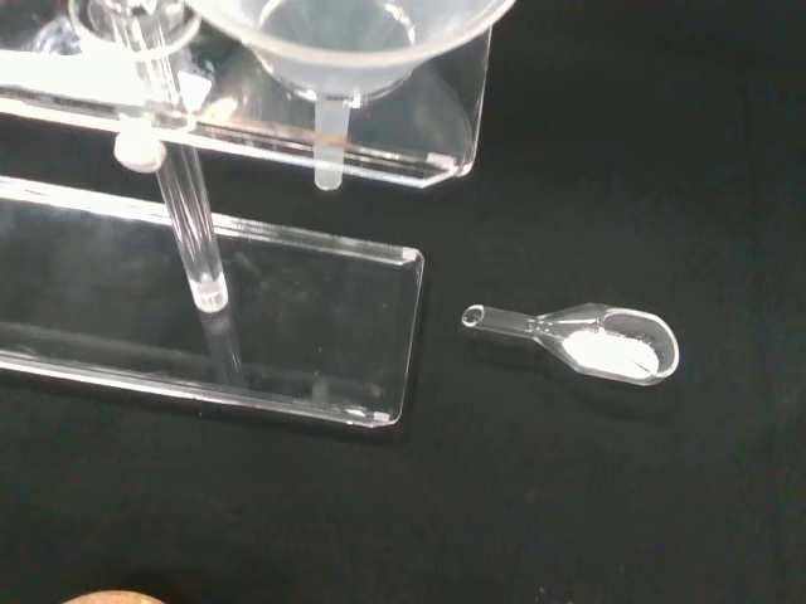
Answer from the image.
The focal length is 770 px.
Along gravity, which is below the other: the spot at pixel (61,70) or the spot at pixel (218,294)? the spot at pixel (218,294)
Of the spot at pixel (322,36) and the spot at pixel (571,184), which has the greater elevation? the spot at pixel (322,36)
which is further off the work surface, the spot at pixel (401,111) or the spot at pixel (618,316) the spot at pixel (401,111)
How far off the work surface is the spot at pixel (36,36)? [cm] about 18.0cm
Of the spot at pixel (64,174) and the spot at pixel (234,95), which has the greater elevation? the spot at pixel (234,95)
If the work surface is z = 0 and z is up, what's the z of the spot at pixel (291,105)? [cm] about 18.0cm
